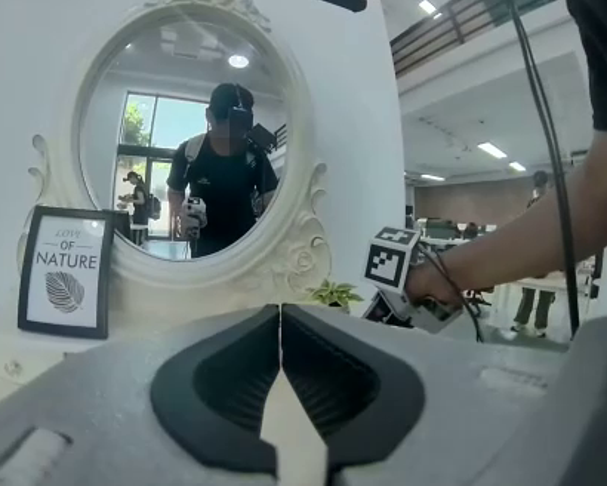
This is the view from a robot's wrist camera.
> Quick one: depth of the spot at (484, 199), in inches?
174.6 in
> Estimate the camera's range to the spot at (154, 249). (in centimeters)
39.0 cm
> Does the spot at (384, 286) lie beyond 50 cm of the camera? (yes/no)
no
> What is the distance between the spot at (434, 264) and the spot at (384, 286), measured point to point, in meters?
0.074 m
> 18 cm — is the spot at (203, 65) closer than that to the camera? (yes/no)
no
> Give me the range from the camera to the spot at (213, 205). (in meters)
0.441 m
